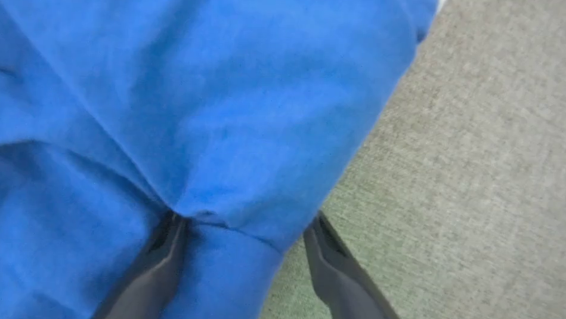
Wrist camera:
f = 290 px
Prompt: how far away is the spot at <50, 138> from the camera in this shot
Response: About 9 centimeters.

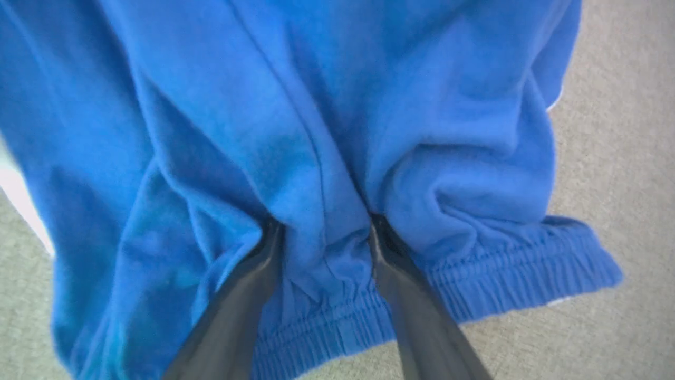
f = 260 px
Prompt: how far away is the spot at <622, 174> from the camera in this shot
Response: About 14 centimeters.

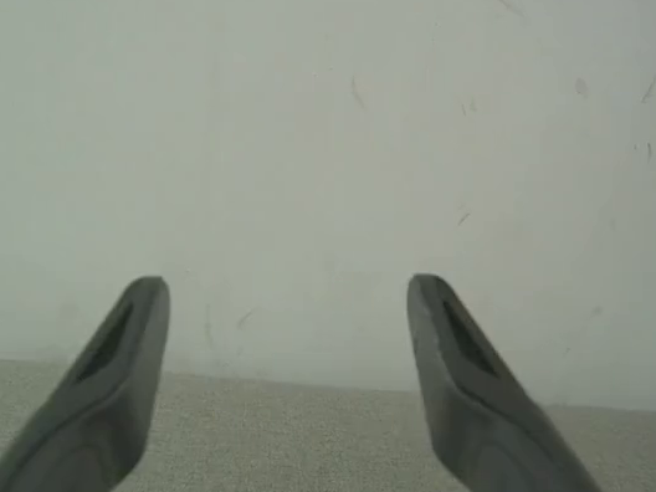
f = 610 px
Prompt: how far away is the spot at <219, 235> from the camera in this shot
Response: About 59 centimeters.

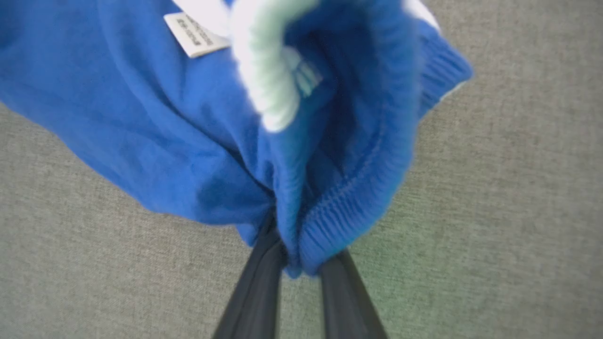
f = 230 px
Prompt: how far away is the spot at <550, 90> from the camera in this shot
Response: About 10 centimeters.

